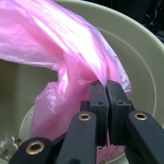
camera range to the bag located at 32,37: 11.5 cm
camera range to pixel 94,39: 11.7 cm
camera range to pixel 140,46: 18.8 cm
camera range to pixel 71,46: 10.6 cm
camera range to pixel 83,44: 10.9 cm
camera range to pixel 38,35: 11.3 cm
